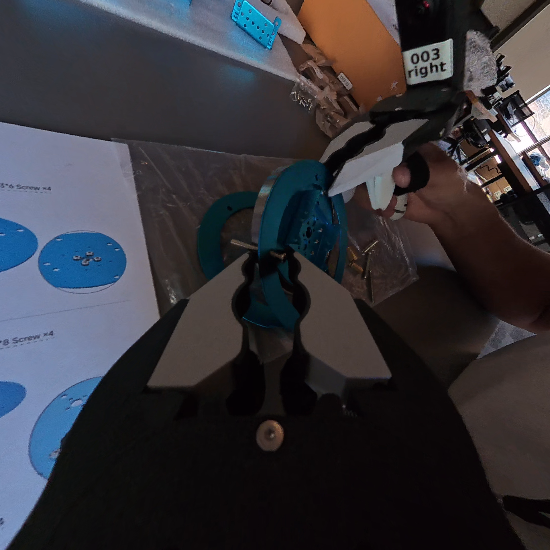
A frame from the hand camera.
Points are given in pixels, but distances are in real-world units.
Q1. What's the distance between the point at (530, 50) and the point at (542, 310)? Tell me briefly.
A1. It comes to 6691 millimetres.

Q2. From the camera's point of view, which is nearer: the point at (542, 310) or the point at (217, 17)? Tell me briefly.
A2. The point at (217, 17) is the nearer one.

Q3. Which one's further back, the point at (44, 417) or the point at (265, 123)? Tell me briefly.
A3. I'd go with the point at (265, 123).

